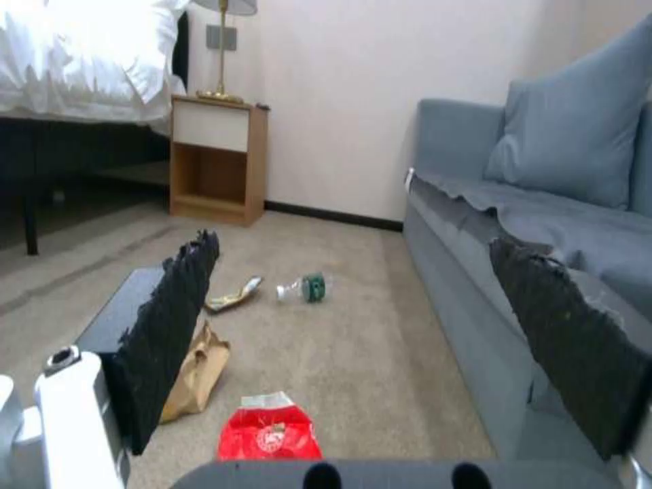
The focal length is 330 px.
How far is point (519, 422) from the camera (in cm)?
50.2
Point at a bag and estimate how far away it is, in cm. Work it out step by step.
Pixel: (270, 426)
Endpoints: (225, 427), (312, 425)
Apparent size = sqrt((312 - 225)^2 + (427 - 425)^2) = 87 px
Physical size: about 14.0 cm
Depth = focal length * physical size / apparent size = 330 * 14.0 / 87 = 53.1 cm
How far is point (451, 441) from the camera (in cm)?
62.4
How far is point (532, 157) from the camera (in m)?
1.382
